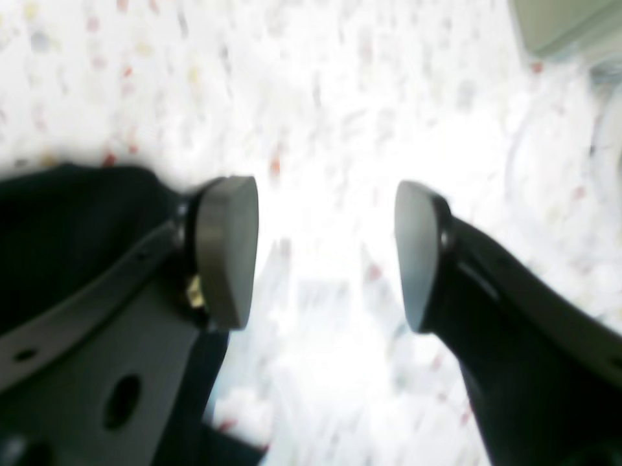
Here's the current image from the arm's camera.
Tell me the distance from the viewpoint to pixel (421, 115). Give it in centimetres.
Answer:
Somewhere near 25.0 centimetres.
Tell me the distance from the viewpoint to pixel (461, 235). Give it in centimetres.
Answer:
Roughly 8.5 centimetres from the viewpoint.
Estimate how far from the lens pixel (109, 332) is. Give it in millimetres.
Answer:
Somewhere near 64 millimetres.
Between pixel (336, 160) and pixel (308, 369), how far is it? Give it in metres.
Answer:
That's roughly 0.142 metres.
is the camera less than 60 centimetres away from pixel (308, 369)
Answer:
Yes
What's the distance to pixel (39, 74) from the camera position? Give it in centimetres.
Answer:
About 22.6 centimetres.
